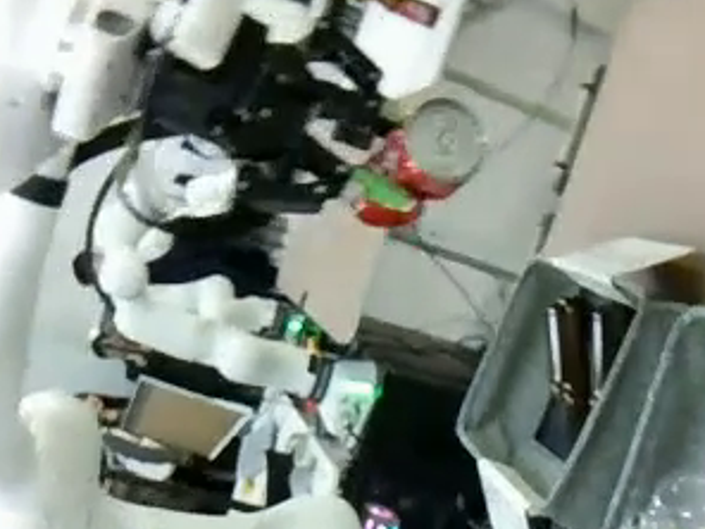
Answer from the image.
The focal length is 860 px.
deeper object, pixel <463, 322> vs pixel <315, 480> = pixel <463, 322>
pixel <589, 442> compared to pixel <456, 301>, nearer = pixel <589, 442>
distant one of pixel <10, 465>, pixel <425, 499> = pixel <425, 499>
